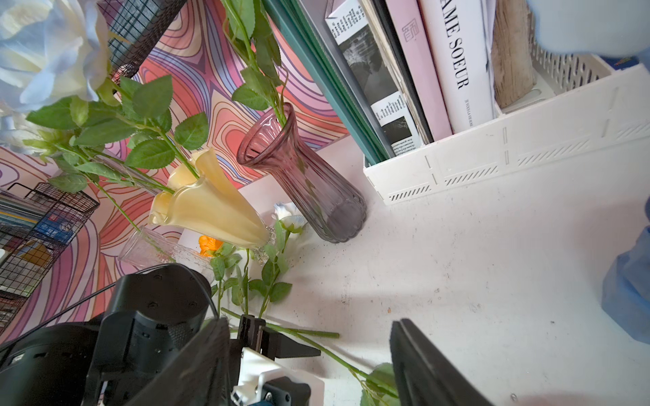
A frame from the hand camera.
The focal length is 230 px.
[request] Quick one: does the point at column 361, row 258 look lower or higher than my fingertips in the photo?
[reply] Higher.
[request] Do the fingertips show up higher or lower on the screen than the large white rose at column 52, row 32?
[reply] Lower.
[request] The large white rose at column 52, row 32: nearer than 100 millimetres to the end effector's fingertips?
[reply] Nope.
